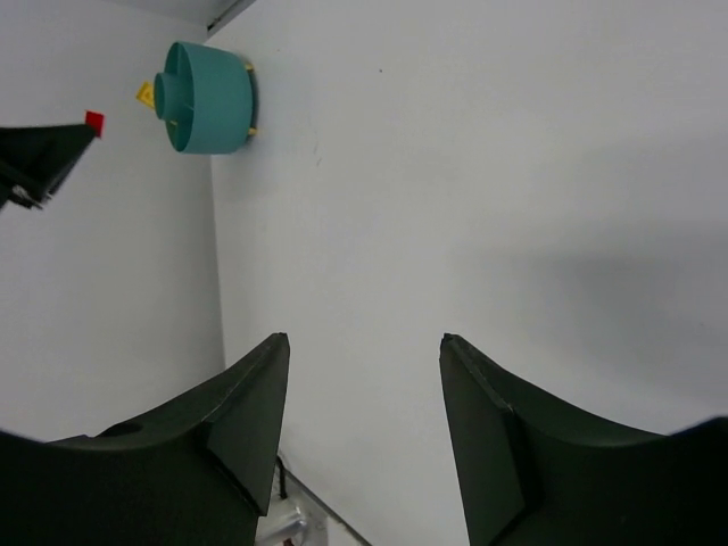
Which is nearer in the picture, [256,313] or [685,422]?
[685,422]

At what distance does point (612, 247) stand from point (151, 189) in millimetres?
801

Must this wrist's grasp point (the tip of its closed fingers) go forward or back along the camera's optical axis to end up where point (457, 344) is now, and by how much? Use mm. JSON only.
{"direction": "back", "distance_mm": 18}

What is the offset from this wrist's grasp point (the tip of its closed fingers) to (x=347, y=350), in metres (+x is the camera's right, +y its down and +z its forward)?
(-0.027, 0.065, 0.389)

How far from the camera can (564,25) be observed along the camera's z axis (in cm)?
29.7

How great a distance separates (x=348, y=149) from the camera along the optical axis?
19.39 inches

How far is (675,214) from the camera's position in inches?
10.24

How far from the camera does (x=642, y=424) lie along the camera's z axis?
11.32 inches

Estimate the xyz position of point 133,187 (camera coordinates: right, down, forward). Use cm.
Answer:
(-43.7, -16.8, 81.4)

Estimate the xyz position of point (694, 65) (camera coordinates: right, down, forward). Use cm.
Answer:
(17.8, -11.8, 24.5)

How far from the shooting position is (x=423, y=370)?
0.44m

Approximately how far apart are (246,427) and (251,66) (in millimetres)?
663

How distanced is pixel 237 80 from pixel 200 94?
61 millimetres

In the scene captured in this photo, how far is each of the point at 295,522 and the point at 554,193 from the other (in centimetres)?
58.7

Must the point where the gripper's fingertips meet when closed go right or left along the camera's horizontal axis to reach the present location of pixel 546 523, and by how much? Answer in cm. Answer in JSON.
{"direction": "right", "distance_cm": 2.8}

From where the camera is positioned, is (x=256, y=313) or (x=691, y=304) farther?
(x=256, y=313)

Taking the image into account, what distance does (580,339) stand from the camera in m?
0.31

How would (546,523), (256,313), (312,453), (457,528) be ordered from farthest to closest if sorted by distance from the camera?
(256,313) > (312,453) > (457,528) > (546,523)

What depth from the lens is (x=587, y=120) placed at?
293 mm

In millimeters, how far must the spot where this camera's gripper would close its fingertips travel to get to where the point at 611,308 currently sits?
217

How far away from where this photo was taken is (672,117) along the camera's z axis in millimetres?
255

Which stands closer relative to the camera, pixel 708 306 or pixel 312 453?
pixel 708 306

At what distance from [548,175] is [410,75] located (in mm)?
172

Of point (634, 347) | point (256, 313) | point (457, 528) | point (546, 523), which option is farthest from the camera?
point (256, 313)

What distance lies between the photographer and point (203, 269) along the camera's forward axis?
2.987 ft

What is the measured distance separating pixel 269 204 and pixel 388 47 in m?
0.30

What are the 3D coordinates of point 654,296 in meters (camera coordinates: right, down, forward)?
(0.174, 0.011, 0.273)
